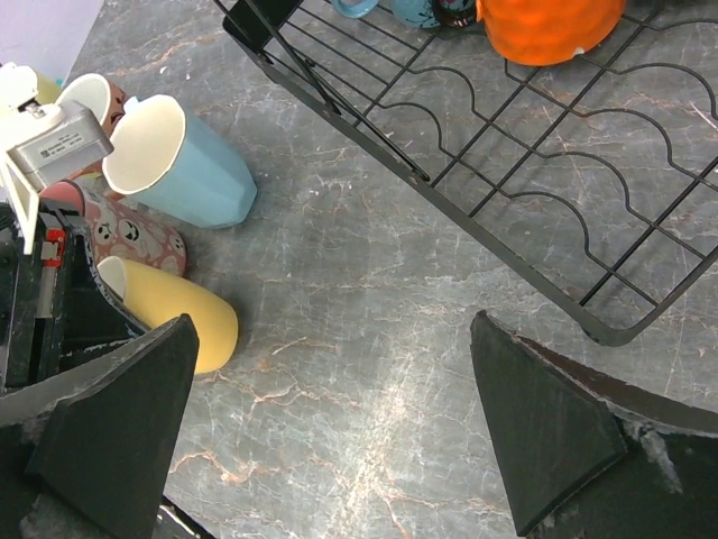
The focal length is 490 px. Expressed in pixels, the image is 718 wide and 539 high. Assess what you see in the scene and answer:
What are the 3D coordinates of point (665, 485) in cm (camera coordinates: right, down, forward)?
(3.9, 2.8, 6.3)

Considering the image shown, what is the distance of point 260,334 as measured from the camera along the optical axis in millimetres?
403

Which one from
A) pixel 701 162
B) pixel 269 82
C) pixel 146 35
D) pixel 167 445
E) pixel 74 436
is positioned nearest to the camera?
pixel 74 436

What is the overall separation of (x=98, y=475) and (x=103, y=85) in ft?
1.380

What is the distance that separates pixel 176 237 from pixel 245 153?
104mm

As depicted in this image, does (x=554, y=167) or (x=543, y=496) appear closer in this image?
(x=543, y=496)

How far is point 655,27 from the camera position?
340 millimetres

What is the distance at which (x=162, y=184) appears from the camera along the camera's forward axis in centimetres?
34.3

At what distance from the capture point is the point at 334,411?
360 mm

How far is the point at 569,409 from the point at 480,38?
0.365 metres

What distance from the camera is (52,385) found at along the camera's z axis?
3.52 inches

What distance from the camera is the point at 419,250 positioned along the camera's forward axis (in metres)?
0.367

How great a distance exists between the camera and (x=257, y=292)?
416 millimetres

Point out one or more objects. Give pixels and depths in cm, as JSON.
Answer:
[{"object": "light blue mug", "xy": [183, 157], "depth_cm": 34.3}]

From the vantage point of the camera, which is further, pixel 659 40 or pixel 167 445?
pixel 659 40

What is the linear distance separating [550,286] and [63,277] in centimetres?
26.2

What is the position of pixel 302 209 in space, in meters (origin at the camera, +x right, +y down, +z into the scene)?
(-0.050, -0.052, 0.420)

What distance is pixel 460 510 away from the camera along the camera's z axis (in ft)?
1.014
